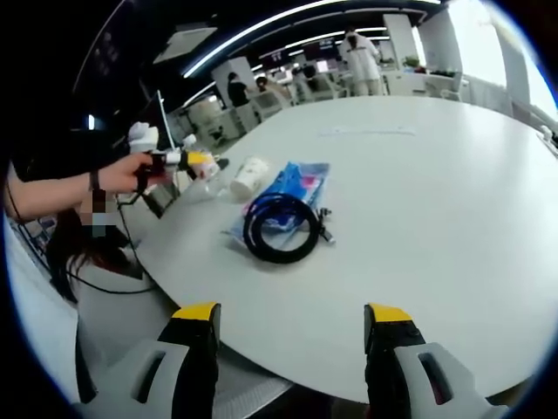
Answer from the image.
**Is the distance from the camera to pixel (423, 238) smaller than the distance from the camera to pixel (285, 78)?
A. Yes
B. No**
A

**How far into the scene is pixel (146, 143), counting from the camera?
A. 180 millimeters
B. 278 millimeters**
B

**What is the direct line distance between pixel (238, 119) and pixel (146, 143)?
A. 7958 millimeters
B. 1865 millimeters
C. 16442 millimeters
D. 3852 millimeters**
D

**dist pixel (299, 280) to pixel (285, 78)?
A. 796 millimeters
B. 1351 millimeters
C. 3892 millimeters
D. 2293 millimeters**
C

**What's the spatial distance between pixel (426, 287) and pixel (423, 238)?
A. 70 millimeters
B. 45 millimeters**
A

